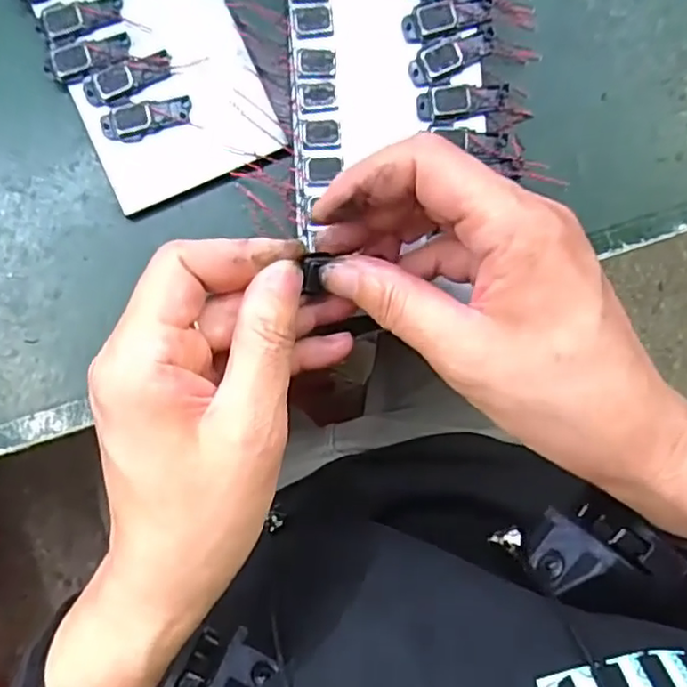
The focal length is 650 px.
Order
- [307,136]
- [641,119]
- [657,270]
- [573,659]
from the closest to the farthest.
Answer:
[573,659], [307,136], [641,119], [657,270]

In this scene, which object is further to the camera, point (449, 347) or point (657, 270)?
point (657, 270)

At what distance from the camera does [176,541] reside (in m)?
0.204

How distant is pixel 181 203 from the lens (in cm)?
30.2

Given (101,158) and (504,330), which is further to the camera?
(101,158)

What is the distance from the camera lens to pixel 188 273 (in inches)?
8.35

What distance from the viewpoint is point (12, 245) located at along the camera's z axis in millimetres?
296

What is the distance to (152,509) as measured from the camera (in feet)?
0.671

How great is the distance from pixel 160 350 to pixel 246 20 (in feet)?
0.585

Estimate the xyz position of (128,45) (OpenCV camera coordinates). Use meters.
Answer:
(-0.097, -0.134, 0.294)

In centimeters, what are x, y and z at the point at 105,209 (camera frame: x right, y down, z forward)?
(-10.9, -6.1, 29.8)

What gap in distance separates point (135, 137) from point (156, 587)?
193 millimetres

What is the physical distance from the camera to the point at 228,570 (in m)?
0.216

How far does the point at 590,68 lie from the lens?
0.309 m

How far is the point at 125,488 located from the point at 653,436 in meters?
0.166

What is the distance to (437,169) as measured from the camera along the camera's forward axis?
20.2 centimetres

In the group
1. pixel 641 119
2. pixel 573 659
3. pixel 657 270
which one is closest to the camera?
pixel 573 659

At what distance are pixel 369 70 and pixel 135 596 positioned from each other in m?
0.226

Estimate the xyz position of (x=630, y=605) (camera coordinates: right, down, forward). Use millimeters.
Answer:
(123, 113, 280)

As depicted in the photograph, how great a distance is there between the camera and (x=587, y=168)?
0.310m

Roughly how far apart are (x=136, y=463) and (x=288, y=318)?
6.8cm

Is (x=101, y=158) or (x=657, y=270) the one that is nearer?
(x=101, y=158)

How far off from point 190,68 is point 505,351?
0.195 meters
